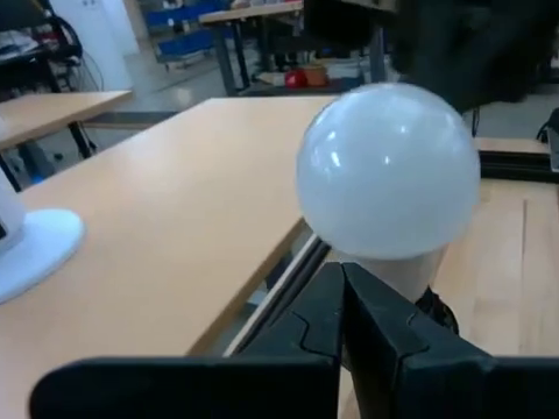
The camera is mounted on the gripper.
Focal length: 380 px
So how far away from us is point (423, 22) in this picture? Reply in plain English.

I'd say 16.0 cm.

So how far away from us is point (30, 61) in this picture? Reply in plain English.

I'd say 220.2 cm.

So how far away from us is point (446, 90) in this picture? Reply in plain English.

I'd say 14.3 cm.

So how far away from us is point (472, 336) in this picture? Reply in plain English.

I'd say 35.9 cm.

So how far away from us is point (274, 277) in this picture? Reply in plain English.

I'd say 52.0 cm.

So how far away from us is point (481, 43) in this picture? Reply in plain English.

I'd say 14.3 cm.

